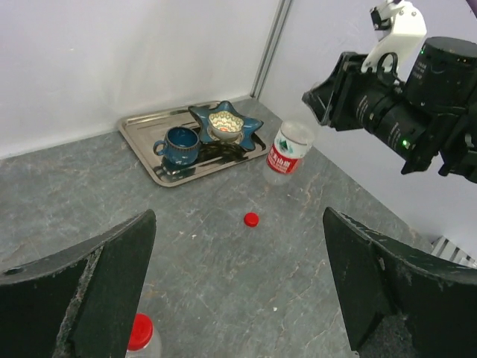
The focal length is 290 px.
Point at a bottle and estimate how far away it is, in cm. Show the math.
Location: (294, 139)
Edges: (272, 146), (301, 160)
Apparent size = √((301 - 272)² + (160 - 146)²) = 32 px
Physical size ≈ 6.8 cm
Depth = focal length × physical size / apparent size = 290 × 6.8 / 32 = 61.6 cm
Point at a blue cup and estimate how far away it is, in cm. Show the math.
Location: (181, 143)
Edges: (165, 137), (197, 154)
Apparent size = √((197 - 165)² + (154 - 137)²) = 36 px
Physical size ≈ 8.2 cm
Depth = focal length × physical size / apparent size = 290 × 8.2 / 36 = 66.1 cm
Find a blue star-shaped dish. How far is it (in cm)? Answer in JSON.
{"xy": [201, 113], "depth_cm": 79.4}
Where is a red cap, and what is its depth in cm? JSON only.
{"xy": [141, 333], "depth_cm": 28.4}
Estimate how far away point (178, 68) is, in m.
0.77
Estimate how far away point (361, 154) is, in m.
0.85
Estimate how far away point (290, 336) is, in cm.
49.2
